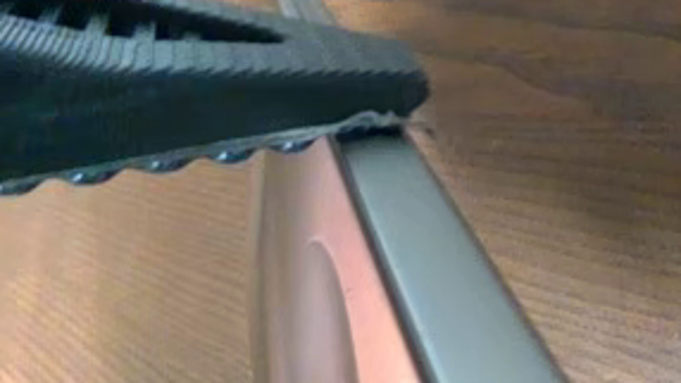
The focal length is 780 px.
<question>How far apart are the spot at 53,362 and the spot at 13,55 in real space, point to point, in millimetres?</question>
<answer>361 mm</answer>
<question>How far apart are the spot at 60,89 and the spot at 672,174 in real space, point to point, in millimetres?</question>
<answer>158 mm</answer>
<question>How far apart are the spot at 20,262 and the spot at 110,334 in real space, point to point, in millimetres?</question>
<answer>122 mm</answer>
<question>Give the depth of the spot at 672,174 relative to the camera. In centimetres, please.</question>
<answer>18.6 cm</answer>
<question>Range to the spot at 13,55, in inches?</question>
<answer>2.5 in</answer>
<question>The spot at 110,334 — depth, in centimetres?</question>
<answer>35.4 cm</answer>
